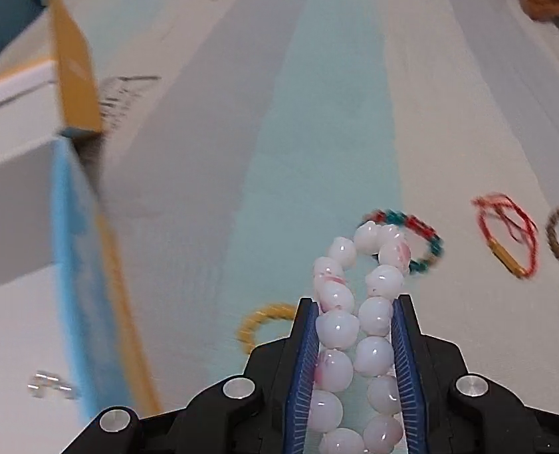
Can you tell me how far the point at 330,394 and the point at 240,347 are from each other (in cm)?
17.7

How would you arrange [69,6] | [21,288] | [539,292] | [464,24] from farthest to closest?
1. [69,6]
2. [464,24]
3. [21,288]
4. [539,292]

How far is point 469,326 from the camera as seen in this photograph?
270mm

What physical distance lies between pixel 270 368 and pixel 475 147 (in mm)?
395

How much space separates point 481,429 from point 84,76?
17.72 inches

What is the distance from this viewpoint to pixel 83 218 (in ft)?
0.845

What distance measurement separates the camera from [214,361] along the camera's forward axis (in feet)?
0.906

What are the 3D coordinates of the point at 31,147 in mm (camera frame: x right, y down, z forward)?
(-187, -56, 259)

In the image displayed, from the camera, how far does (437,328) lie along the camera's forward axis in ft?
0.896

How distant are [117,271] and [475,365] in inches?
11.16

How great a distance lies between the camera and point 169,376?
10.69 inches

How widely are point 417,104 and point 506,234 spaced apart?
0.704 ft

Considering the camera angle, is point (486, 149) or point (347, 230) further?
point (486, 149)

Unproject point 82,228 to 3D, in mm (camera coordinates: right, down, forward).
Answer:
(-131, 2, 247)

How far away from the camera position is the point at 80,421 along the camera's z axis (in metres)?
0.248

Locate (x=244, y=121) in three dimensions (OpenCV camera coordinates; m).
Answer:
(-0.042, -0.118, 0.454)

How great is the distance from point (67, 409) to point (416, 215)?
32.9 cm

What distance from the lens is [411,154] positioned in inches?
15.67

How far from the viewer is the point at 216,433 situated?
0.066 m

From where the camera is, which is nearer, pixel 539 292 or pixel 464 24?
pixel 539 292

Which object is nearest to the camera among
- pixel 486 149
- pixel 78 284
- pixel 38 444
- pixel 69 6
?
pixel 78 284

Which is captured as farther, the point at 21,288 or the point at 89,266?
the point at 21,288

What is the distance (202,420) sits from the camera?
2.71 inches
